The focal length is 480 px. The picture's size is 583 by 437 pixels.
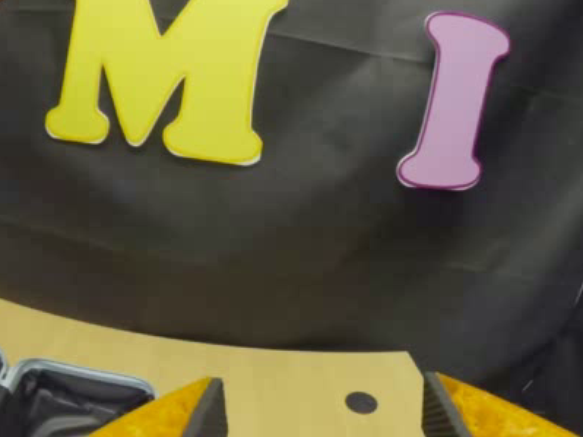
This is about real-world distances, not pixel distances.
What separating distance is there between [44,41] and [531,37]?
2.693 feet

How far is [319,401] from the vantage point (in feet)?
2.40

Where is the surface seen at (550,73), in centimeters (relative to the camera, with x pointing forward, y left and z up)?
(77.2, -48.1, 30.9)

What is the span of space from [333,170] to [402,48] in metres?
0.25

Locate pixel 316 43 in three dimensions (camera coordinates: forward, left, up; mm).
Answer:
(692, -36, 305)

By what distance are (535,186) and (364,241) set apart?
360 mm

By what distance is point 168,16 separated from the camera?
663 mm

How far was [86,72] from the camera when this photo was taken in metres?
0.67

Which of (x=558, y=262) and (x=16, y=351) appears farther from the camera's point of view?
(x=558, y=262)

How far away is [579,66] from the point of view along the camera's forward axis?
0.79 m

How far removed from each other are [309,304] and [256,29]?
0.53 meters

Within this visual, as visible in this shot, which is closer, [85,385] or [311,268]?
[85,385]

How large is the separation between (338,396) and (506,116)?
0.62 metres

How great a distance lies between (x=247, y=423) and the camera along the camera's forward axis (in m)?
0.66

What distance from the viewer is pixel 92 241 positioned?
30.07 inches

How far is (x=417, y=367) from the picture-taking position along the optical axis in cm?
85.8

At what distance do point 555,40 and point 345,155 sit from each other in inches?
18.82

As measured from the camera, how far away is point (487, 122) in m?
0.76

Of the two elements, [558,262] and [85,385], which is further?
[558,262]

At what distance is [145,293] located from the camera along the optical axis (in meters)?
0.81

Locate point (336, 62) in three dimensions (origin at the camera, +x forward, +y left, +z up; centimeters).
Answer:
(70.4, -6.8, 27.4)
